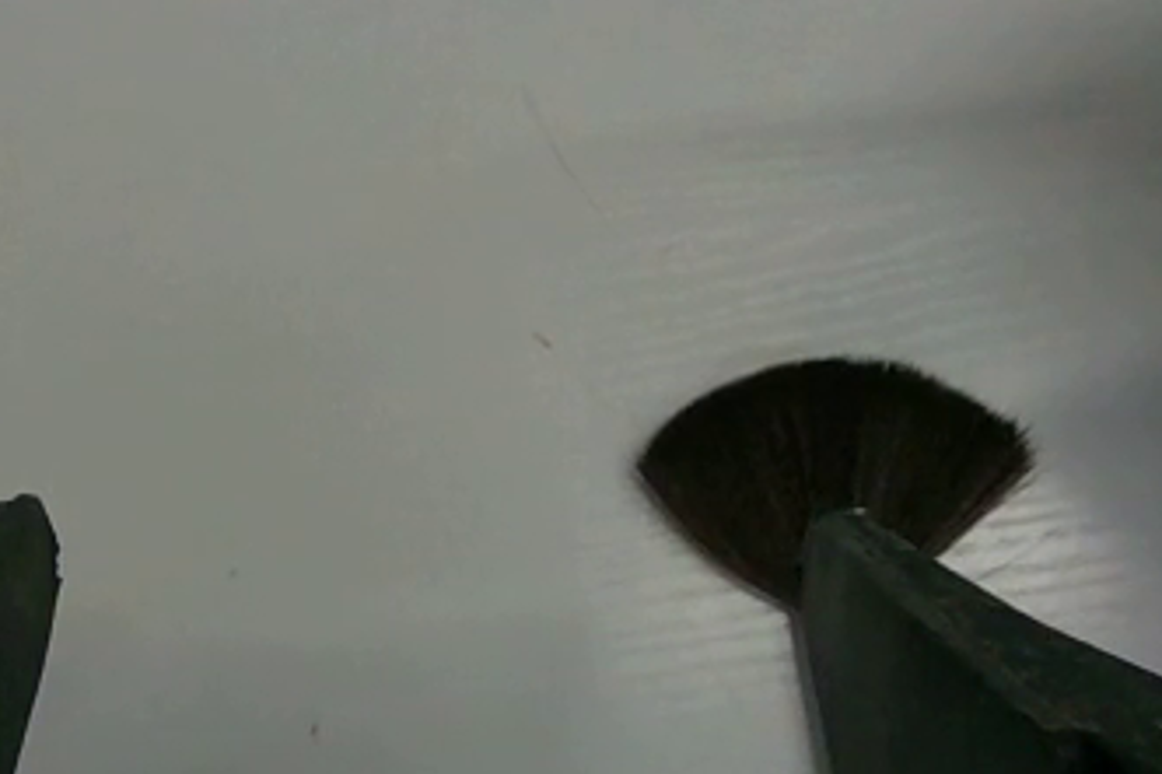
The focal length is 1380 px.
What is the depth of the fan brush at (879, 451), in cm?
28.8
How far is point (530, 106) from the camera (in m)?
0.30
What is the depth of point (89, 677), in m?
0.28
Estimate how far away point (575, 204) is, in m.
0.30
